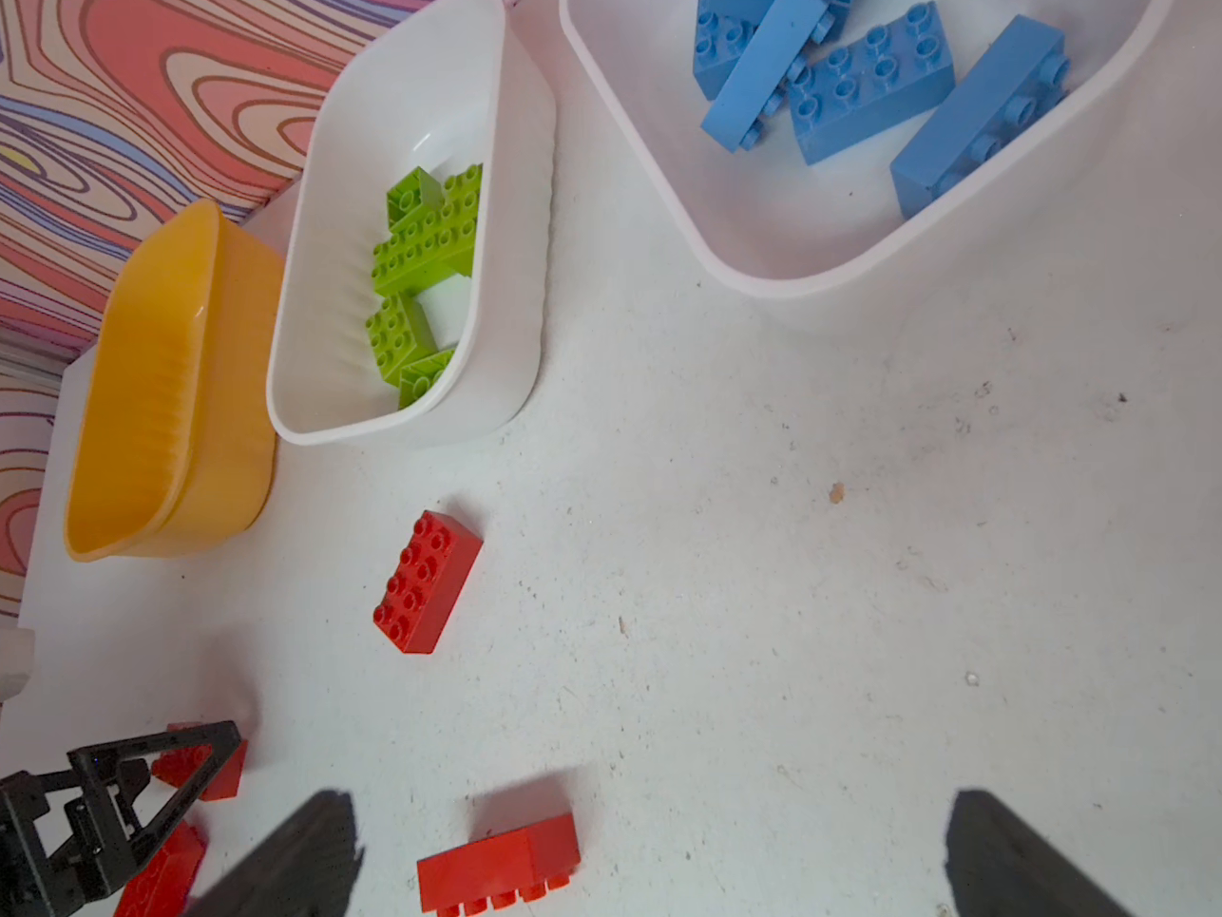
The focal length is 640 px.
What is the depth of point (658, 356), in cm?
31.4
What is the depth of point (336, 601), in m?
0.393
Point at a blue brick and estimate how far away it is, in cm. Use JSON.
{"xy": [885, 78], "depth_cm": 25.7}
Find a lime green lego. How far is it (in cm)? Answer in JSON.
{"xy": [397, 324], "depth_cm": 38.5}
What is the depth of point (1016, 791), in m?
0.205
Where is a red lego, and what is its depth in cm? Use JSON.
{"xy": [524, 862], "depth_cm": 25.2}
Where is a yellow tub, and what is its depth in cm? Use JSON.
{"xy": [150, 410], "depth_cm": 52.8}
